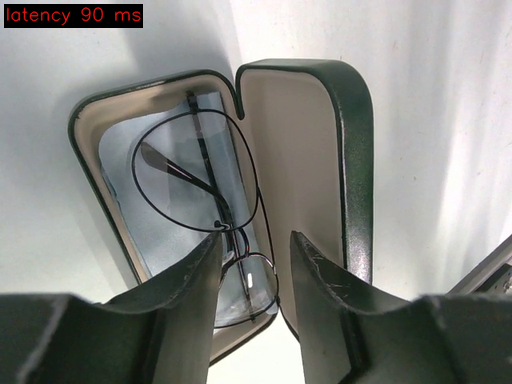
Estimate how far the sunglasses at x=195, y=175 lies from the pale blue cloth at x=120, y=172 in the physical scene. 0.034 m
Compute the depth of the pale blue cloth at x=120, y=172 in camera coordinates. 0.136 m
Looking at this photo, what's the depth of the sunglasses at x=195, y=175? 0.154 m
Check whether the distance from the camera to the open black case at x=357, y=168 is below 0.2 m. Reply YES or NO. YES
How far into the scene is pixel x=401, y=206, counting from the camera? 0.270 m
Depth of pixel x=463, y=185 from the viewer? 0.323 m
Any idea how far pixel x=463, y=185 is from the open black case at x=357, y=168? 0.296 m
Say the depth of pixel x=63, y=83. 0.115 m
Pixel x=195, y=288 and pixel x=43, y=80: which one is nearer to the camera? Pixel x=195, y=288
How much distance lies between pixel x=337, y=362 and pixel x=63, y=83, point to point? 0.128 m
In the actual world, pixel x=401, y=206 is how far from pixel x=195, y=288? 0.234 m
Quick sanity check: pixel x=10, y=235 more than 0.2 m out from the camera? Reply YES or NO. NO
